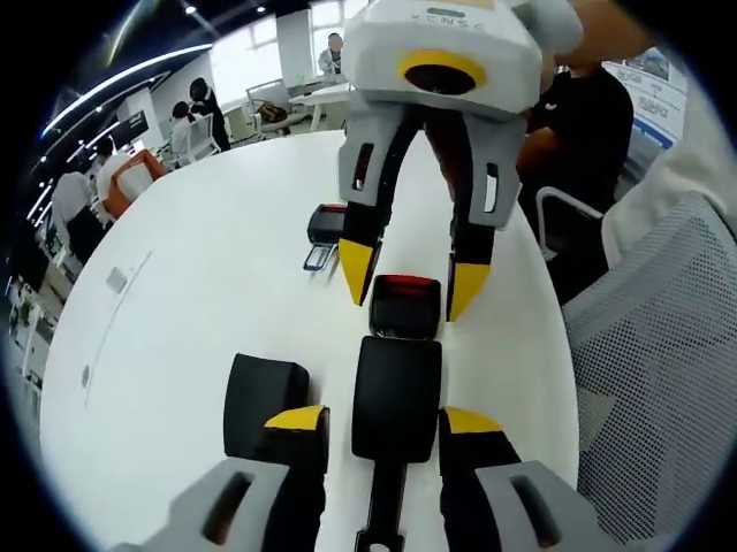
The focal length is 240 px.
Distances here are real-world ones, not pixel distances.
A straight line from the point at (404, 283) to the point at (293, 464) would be 132 millimeters long.
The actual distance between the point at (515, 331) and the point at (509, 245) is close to 109 millimeters.
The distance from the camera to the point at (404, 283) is 167 millimeters.
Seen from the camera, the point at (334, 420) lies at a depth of 143 millimeters.
